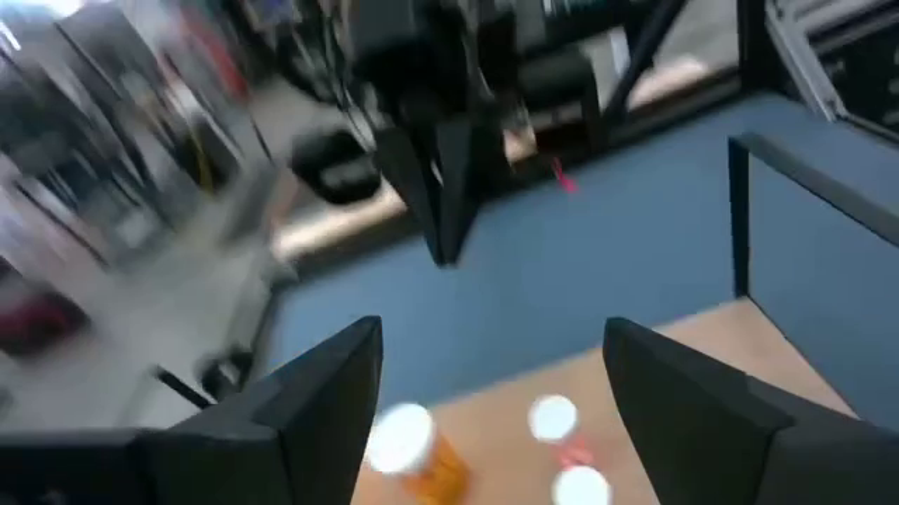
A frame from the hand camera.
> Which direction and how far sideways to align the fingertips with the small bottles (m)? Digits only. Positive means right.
-0.038
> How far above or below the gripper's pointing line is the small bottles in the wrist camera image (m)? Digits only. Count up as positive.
-0.141
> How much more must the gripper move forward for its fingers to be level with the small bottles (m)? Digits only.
0.120
